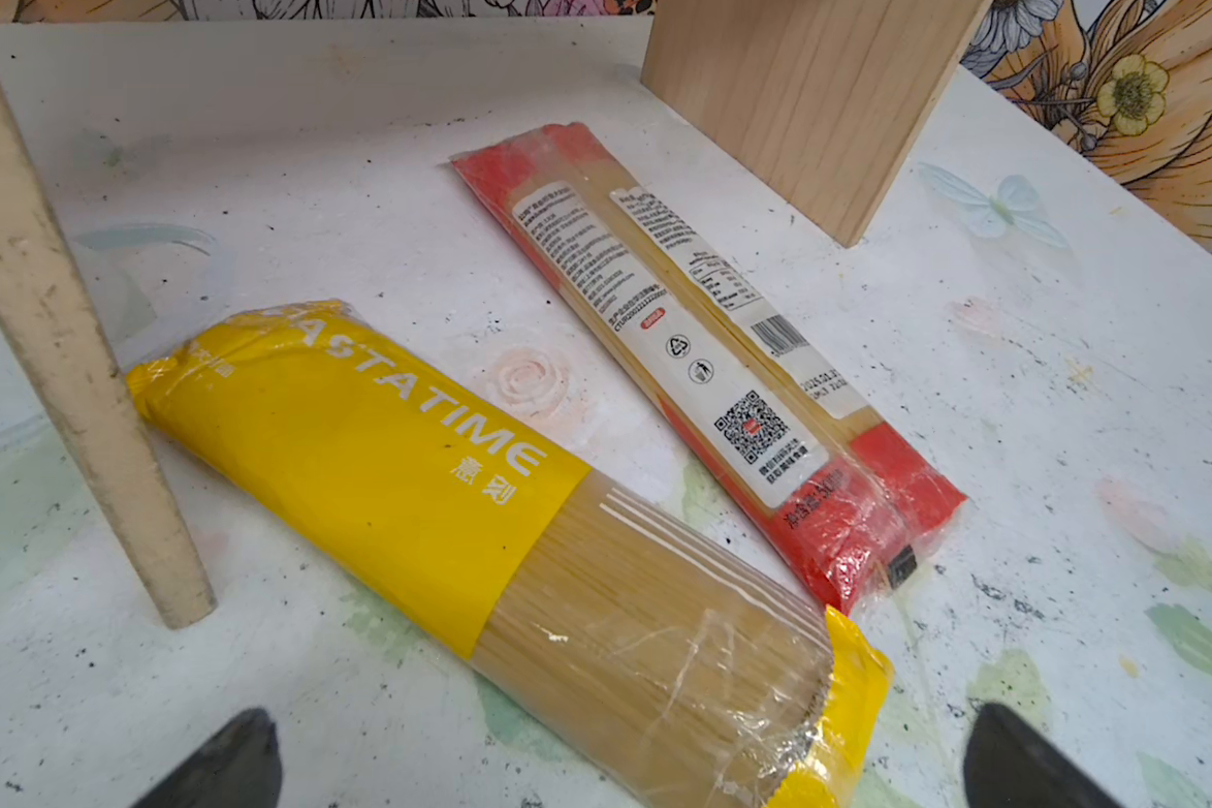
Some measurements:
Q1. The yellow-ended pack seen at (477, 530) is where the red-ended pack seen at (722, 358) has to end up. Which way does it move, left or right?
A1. left

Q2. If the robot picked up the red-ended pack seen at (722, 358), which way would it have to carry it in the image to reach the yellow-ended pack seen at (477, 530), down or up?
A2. down

